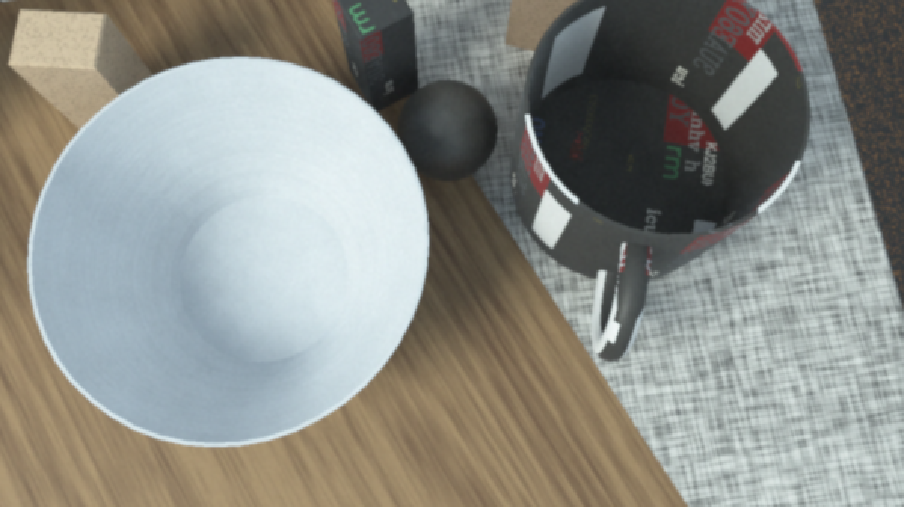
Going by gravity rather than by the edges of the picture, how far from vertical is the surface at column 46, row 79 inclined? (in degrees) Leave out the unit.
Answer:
0
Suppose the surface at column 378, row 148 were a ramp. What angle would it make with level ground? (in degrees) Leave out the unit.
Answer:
62
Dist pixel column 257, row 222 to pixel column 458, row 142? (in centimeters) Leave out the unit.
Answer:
9.1
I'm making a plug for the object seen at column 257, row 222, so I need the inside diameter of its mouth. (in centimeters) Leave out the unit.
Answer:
13.2
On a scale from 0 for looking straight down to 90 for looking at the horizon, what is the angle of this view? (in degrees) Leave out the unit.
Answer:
14
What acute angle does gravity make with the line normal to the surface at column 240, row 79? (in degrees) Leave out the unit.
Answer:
64
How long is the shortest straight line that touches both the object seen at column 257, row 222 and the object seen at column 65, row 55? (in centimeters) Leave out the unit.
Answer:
0.7
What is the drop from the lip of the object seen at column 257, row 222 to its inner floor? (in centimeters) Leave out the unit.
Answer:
5.6
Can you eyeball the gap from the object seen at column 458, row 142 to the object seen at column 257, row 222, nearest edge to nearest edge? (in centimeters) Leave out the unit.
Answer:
2.0
